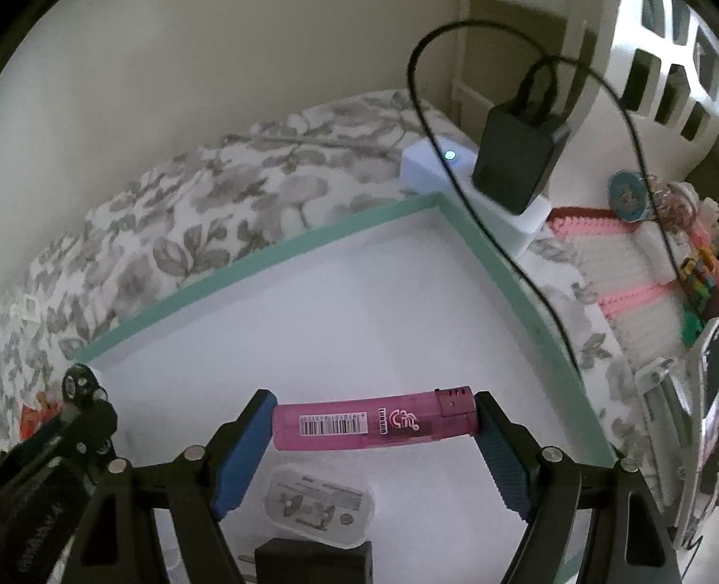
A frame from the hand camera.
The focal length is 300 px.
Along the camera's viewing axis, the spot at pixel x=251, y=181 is 247 mm out.
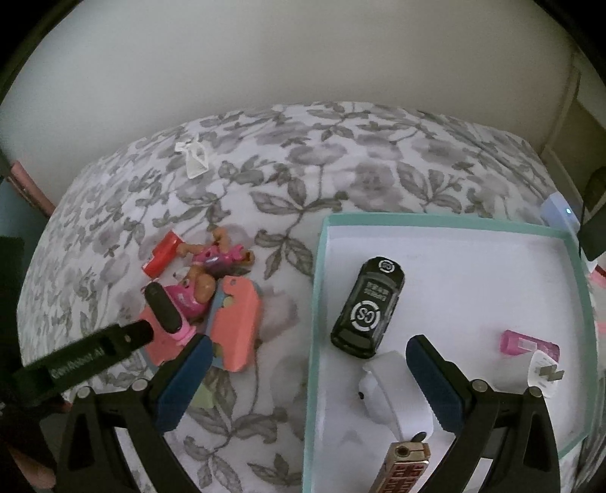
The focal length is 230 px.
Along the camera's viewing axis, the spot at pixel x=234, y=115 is 364 mm out.
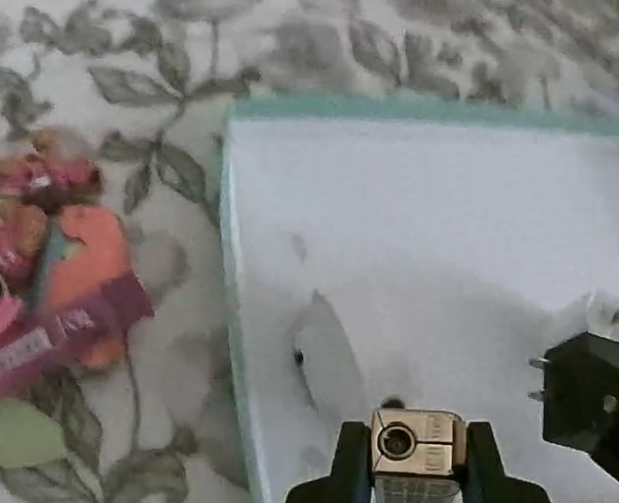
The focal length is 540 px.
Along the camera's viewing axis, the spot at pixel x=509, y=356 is 239 mm out.
